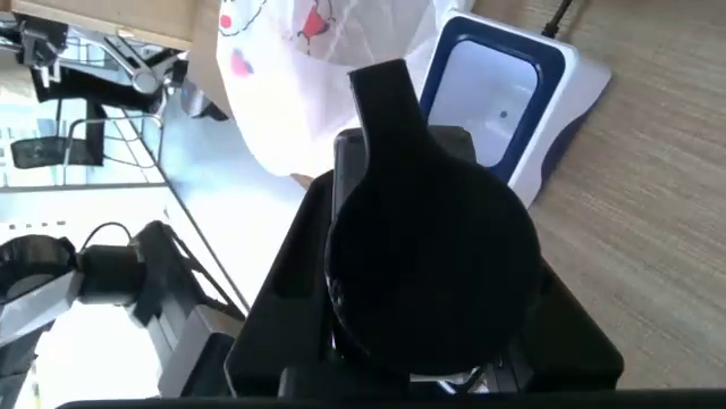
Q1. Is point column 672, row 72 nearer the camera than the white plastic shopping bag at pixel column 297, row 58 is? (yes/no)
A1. yes

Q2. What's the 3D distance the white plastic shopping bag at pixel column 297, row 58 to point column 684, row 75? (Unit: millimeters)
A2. About 327 millimeters apart.

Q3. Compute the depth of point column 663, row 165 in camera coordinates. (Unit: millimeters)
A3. The camera is 210 millimeters from point column 663, row 165.

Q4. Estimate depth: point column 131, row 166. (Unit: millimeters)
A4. Its depth is about 2998 millimeters.

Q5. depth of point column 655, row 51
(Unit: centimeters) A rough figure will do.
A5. 21 centimeters or so.

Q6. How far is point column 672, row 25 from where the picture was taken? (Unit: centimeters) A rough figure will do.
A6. Point column 672, row 25 sits about 21 centimeters away.

